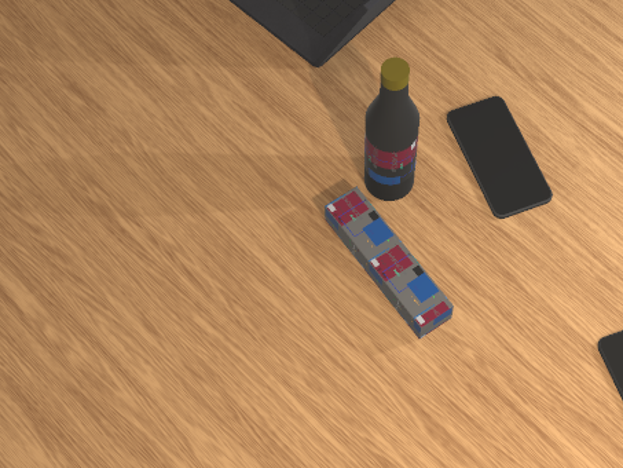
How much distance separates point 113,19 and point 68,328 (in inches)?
16.76

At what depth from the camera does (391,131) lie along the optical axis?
1.348 metres

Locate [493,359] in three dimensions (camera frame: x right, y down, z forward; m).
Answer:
(0.203, 0.140, 1.386)

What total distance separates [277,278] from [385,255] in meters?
0.130

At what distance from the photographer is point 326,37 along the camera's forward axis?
61.94 inches

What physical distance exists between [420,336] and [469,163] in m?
0.234

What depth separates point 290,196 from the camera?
148.6 centimetres

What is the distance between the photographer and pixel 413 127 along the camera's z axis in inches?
53.39

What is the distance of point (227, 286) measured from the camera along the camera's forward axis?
1435mm

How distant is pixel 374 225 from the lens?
142.6 cm

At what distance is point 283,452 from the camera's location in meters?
1.345

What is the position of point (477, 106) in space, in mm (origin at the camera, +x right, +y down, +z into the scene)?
(204, -156, 1526)

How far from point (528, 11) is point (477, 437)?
1.881 ft

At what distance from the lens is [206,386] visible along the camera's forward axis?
138.2 cm

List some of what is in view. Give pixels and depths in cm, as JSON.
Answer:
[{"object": "box", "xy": [388, 262], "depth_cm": 140.4}]
